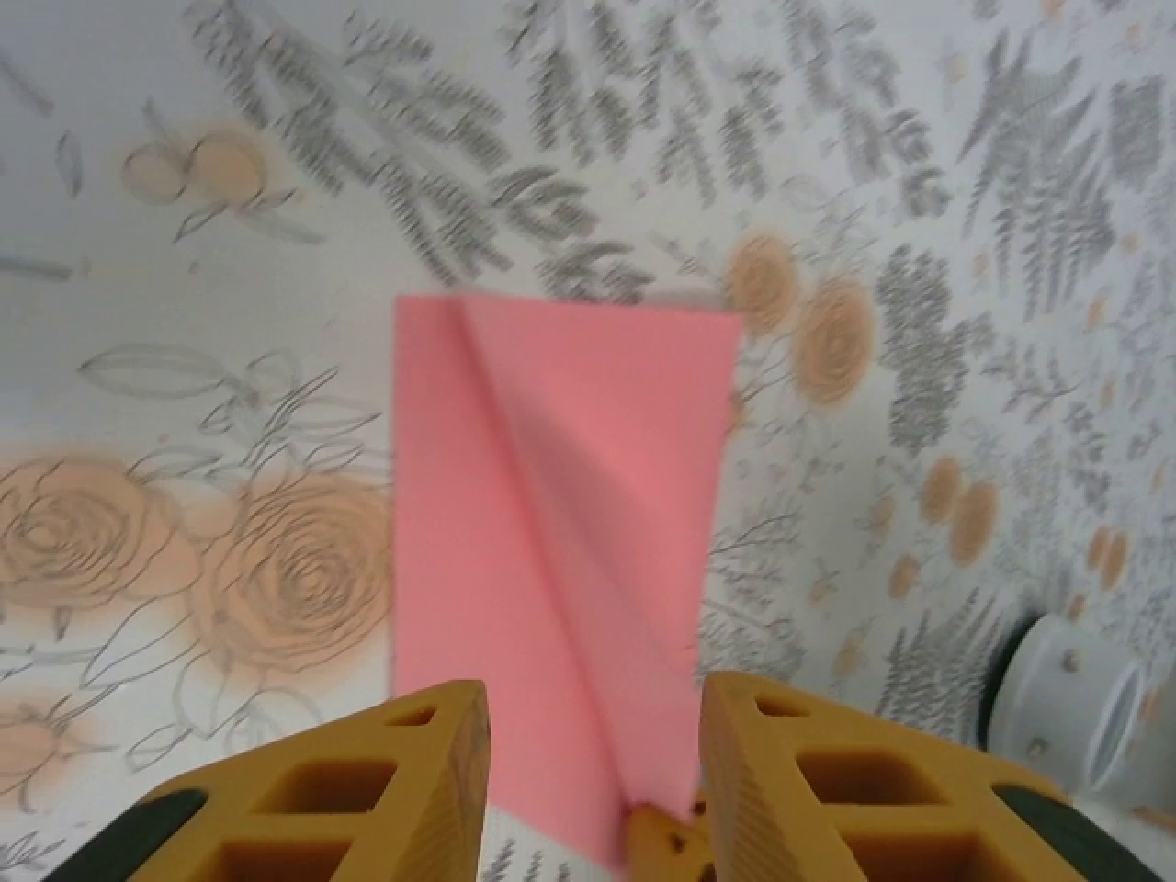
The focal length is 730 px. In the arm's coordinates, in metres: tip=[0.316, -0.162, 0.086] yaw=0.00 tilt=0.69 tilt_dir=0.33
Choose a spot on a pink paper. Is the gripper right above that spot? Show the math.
Pink paper: at (561, 430)
Spot straight below the gripper: (372, 543)
Offset right in the picture: about 0.048 m
Offset up in the picture: about 0.017 m
Picture right, in the arm's axes = (cos(yaw), sin(yaw)) = (cos(0.00), sin(0.00)) = (1.000, 0.000)
Picture up, in the arm's axes = (-sin(yaw), cos(yaw)) = (0.000, 1.000)
Move = offset right * picture right + offset up * picture up = 0.048 * (1.000, 0.000) + 0.017 * (0.000, 1.000) = (0.048, 0.017) m
Target = tip + move = (0.316, -0.162) + (0.048, 0.017) = (0.364, -0.145) m
Distance to move = sqrt(0.048^2 + 0.017^2) = 0.051 m
Lined up (within 0.02 m)? 0.051 >= 0.02, so no
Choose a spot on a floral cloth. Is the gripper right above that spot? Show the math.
Floral cloth: at (921, 188)
Spot straight below the gripper: (372, 543)
Offset right in the picture: about 0.198 m
Offset up in the picture: about 0.080 m
Picture right, in the arm's axes = (cos(yaw), sin(yaw)) = (cos(0.00), sin(0.00)) = (1.000, 0.000)
Picture up, in the arm's axes = (-sin(yaw), cos(yaw)) = (0.000, 1.000)
Move = offset right * picture right + offset up * picture up = 0.198 * (1.000, 0.000) + 0.080 * (0.000, 1.000) = (0.198, 0.080) m
Target = tip + move = (0.316, -0.162) + (0.198, 0.080) = (0.514, -0.082) m
Distance to move = sqrt(0.198^2 + 0.080^2) = 0.214 m
Lined up (within 0.02 m)? 0.214 >= 0.02, so no
